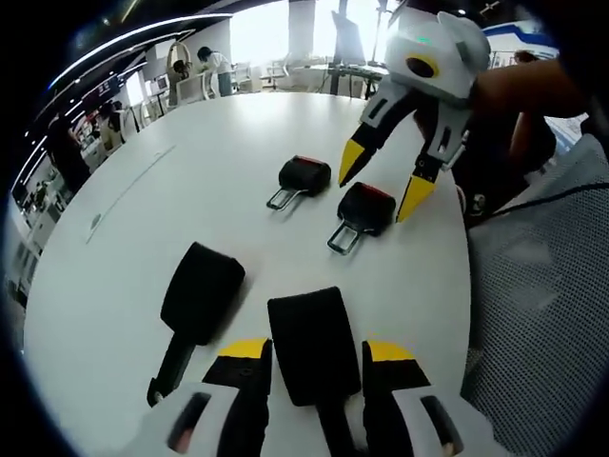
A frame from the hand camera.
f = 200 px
Question: If I drew a straight line from point (447, 300) to point (352, 119), how long would it be, in millimetres?
Answer: 405 millimetres

Question: If you measured straight from point (390, 109) to point (439, 305) with a ruler, what would you get, in millimetres?
Answer: 189 millimetres

Question: In three-dimensional space, how far apart are point (201, 190) and point (182, 181), in millimetres?
Answer: 58 millimetres

Question: Report the depth value at point (257, 180). Use millimetres.
Answer: 244 millimetres

Question: How far does point (182, 181) lie from the point of view of this shot, in millimetres?
Answer: 251 millimetres

Question: As seen in the photo, which lies farther from the camera: point (352, 119) or point (390, 109)?
Answer: Point (352, 119)

Question: what depth is point (439, 305) at
Use millimetres.
Answer: 153 millimetres

